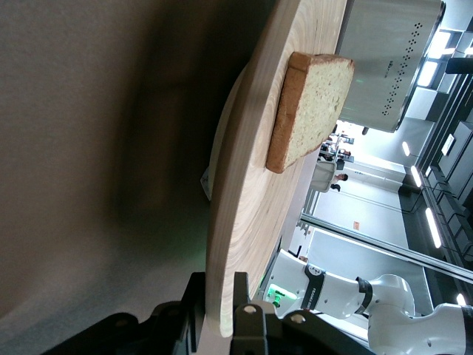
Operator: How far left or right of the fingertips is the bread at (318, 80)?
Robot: It's 2.1in right.
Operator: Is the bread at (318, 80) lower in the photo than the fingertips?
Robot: No.
